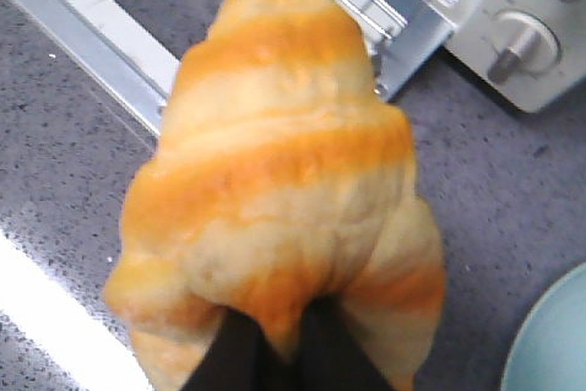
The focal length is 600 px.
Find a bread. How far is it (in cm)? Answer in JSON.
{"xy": [275, 200], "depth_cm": 11.2}
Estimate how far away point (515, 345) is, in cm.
31.9
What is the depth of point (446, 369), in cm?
33.8
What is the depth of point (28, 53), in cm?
36.8
